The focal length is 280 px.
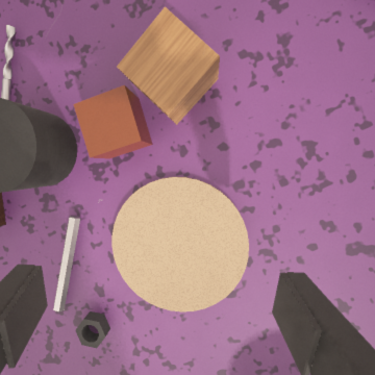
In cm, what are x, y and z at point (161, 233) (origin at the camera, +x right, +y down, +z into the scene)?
(-1.8, 3.0, 18.0)

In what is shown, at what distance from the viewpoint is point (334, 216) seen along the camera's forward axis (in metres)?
0.175

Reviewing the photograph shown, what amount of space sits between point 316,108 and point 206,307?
13.9 cm

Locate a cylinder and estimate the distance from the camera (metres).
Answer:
(13,146), 0.139 metres

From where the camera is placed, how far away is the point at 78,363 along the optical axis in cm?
19.7

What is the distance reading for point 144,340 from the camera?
191 mm

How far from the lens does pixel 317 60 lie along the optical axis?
168mm

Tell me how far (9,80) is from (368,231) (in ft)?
0.815

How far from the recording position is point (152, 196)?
17.8 centimetres

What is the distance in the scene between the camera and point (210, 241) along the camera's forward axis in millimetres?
178

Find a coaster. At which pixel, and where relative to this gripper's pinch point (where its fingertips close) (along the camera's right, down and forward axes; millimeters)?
(180, 244), offset (7, -6, 64)

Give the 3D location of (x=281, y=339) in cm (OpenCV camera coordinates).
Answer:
(5.9, 9.7, 18.3)

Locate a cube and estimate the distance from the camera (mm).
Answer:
[112, 123], 149 mm

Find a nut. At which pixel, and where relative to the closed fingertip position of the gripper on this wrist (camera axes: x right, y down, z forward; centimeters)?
(89, 334), offset (-5.8, 6.2, 7.5)

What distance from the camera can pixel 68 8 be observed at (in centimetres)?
17.6

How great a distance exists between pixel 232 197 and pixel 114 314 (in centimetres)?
11.7

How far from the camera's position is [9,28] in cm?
17.6

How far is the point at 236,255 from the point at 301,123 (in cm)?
8.9
